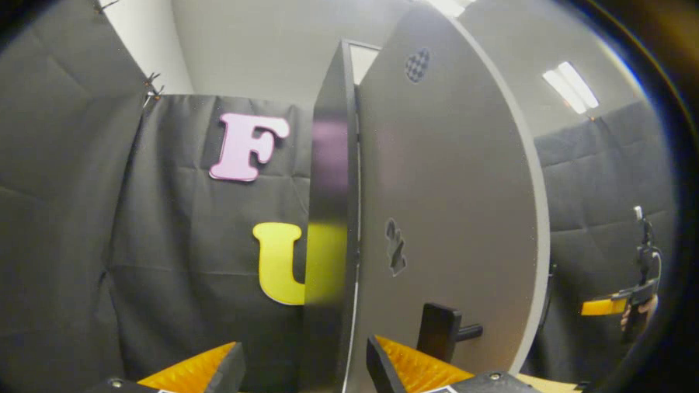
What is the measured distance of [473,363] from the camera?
0.122 m

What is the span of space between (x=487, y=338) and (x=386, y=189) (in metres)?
0.222

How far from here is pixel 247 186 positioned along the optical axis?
2.739 feet

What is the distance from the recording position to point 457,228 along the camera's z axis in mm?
184

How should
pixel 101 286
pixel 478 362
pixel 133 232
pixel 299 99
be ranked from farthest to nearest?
1. pixel 299 99
2. pixel 133 232
3. pixel 101 286
4. pixel 478 362

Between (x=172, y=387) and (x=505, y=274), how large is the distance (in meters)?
0.194

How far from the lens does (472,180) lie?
174mm

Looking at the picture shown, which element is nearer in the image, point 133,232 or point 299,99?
point 133,232

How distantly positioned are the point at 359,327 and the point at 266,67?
241.5 centimetres

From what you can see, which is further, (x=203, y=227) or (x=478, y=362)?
(x=203, y=227)

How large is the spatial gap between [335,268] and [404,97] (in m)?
0.297

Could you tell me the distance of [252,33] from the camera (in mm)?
1510

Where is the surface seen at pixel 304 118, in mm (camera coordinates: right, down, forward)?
(-181, -392, 1028)

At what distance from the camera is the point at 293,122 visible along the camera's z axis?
39.39 inches

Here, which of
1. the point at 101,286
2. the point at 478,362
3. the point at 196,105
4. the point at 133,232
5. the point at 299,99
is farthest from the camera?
the point at 299,99

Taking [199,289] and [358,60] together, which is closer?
[358,60]

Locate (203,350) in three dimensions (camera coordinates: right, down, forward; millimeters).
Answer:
(-470, 593, 573)

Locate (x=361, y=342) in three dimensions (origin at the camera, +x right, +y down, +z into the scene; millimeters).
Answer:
(27, 227, 289)

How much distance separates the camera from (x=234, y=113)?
2.961 ft

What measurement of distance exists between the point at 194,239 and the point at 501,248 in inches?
32.82

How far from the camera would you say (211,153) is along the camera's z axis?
813 millimetres

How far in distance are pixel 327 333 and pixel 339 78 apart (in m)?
0.538

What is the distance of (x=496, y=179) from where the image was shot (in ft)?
0.492
